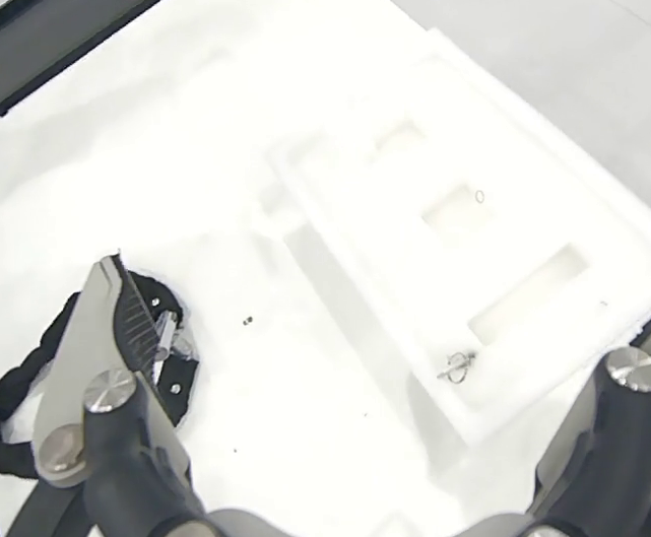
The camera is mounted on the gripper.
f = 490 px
Depth reading at point (315, 470), in centimeters?
Approximately 38.5 centimetres.

I need to know: is point (111, 327) over 4.4 centimetres from the camera? Answer yes or no.
Yes.

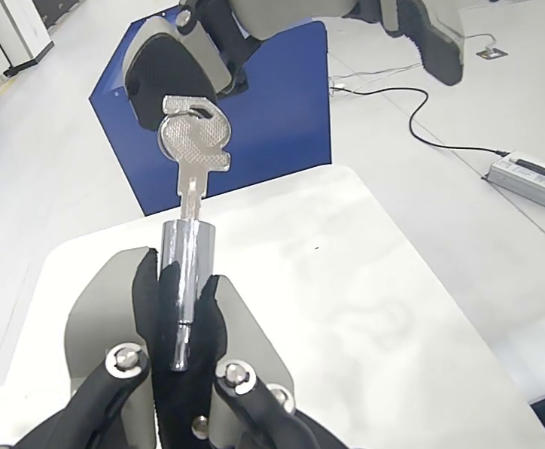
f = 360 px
Depth reading at point (259, 131), in centimeters?
Approximately 70.4 centimetres.

I need to know: is point (376, 228) over 24 centimetres from the camera? Answer yes or no.
Yes.

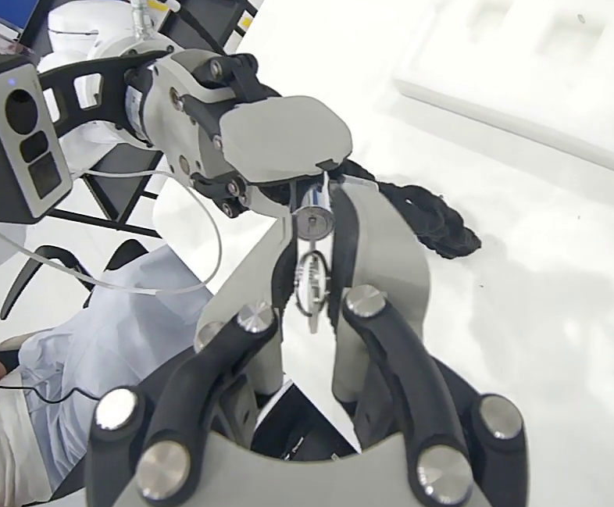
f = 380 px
Depth reading at point (83, 319), in centimeters?
Approximately 76.2 centimetres.

I need to know: is point (382, 66) over 30 centimetres from the camera? Answer yes or no.
Yes.

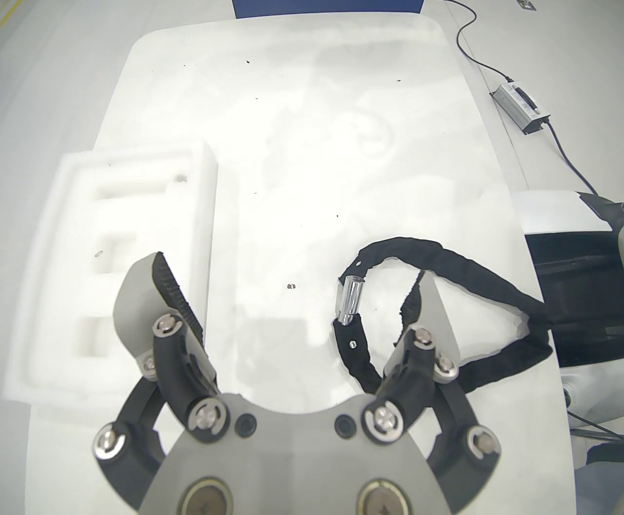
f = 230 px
Depth reading at point (240, 315), in centimeters?
Approximately 25.8 centimetres.

I need to know: is point (140, 177) over 50 centimetres from the camera? Answer yes or no.
No.

